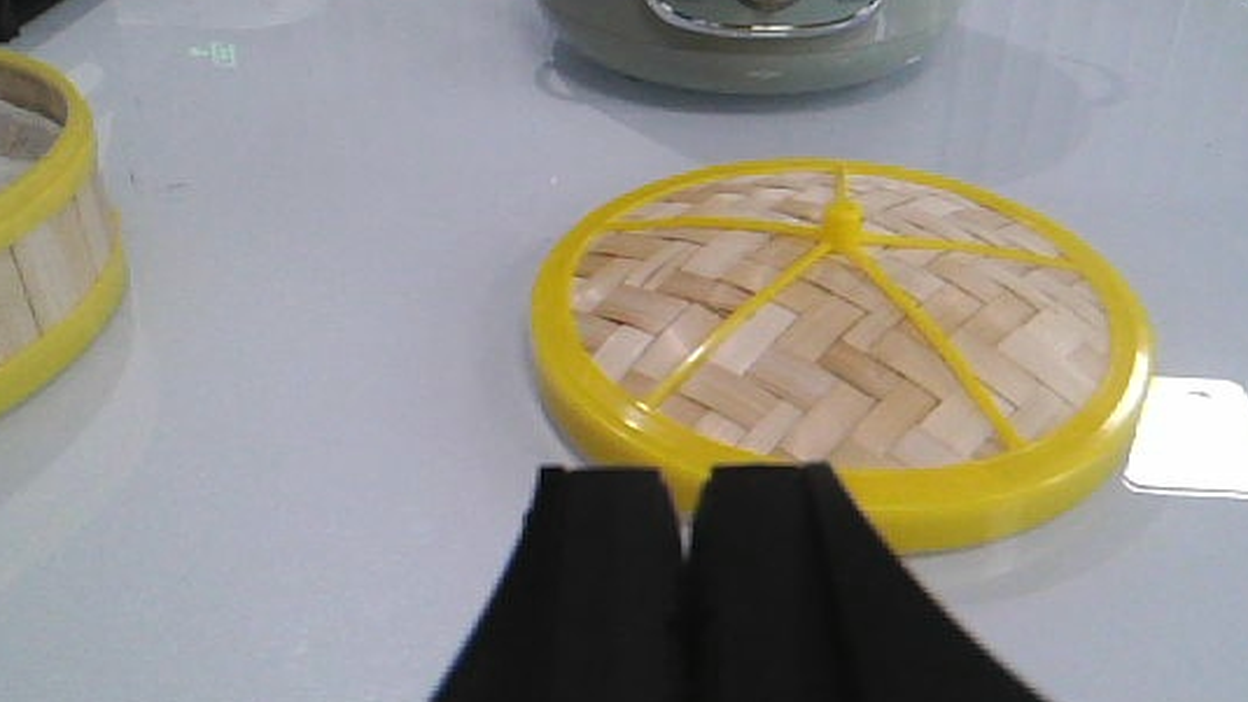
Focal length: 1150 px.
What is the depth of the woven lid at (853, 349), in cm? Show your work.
Real span ≈ 20.6 cm
Opposite edges: (538, 287), (1137, 406)
Span in pixels = √((1137 - 538)² + (406 - 287)²) = 611 px
Distance from the camera = focal length × real span / span in pixels = 1150 × 20.6 / 611 = 38.8 cm
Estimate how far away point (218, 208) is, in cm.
50.3
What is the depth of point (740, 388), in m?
0.356
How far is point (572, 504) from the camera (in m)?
0.106
